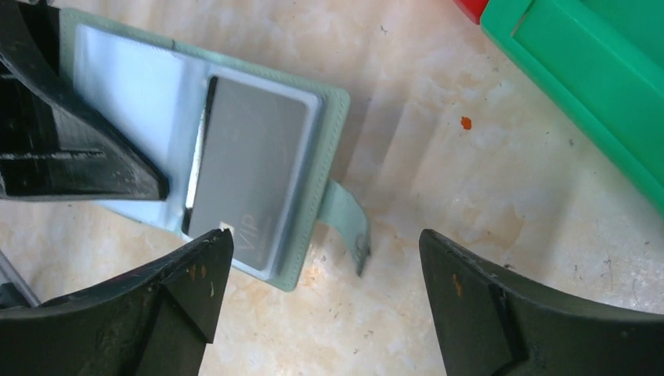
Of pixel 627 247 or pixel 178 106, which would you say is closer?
pixel 627 247

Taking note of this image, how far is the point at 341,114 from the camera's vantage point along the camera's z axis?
15.2 cm

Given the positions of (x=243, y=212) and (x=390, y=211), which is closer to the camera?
(x=243, y=212)

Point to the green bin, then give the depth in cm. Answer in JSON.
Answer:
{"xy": [580, 63], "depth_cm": 11.1}

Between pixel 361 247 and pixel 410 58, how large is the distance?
0.354 ft

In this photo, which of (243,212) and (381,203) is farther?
(381,203)

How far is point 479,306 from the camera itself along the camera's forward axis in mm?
90

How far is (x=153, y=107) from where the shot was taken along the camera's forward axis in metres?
0.173

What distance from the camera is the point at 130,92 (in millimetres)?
173

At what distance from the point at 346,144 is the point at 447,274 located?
0.109m

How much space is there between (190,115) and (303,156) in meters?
0.064

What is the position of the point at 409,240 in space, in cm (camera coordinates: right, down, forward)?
(4.1, 2.6, 18.0)

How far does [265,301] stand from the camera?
0.229 meters

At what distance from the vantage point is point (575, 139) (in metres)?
0.145

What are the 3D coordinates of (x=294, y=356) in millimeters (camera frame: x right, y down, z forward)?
(-24, 106, 214)

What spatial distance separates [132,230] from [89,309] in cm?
28.7

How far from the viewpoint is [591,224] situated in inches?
5.55

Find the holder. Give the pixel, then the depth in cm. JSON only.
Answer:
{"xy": [126, 87], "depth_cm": 17.3}

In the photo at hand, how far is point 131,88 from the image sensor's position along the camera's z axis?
0.565ft
